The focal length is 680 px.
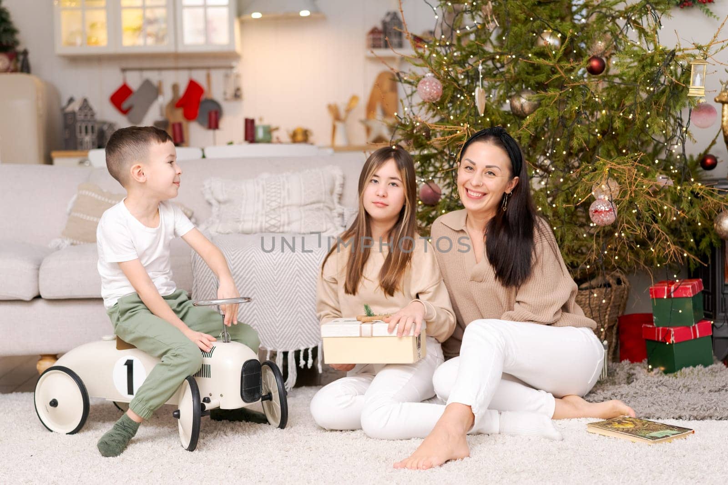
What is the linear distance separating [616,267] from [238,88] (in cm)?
343

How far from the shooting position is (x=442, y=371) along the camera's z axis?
1634 mm

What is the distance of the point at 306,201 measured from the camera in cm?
264

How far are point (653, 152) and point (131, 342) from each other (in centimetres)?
171

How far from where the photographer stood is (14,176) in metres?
2.75

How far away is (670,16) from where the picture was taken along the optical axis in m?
2.11

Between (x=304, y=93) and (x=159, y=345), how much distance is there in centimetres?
362

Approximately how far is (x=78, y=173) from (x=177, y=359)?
5.25ft

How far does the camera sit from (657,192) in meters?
2.04

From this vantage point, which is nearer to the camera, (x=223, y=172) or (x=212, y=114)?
(x=223, y=172)

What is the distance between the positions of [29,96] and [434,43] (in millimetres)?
3230

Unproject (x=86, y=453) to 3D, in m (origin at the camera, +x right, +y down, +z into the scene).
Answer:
(-0.62, 0.47, 1.52)

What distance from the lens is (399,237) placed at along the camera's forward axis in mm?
1774

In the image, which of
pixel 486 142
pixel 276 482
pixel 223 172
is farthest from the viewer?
pixel 223 172

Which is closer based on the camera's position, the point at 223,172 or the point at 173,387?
the point at 173,387

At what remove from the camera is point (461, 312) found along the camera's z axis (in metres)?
1.80

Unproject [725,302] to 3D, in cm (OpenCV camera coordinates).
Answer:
(117, 19, 222)

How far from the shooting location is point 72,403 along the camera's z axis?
166 centimetres

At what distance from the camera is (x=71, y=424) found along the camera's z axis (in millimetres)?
1669

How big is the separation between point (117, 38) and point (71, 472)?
3796 mm

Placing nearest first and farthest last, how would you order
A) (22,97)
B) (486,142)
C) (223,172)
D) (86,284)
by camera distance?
(486,142)
(86,284)
(223,172)
(22,97)

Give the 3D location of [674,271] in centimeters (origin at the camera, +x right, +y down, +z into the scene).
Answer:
(110, 10, 242)
